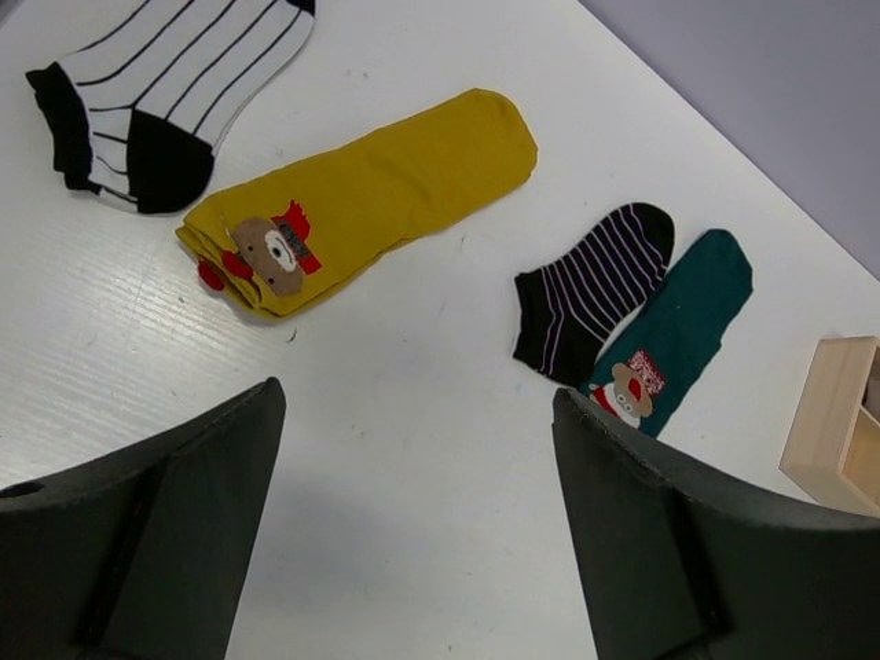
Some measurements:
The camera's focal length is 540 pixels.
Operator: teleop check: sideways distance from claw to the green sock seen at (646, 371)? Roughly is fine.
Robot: Right: 18 centimeters.
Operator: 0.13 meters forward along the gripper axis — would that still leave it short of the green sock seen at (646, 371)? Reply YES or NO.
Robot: YES.
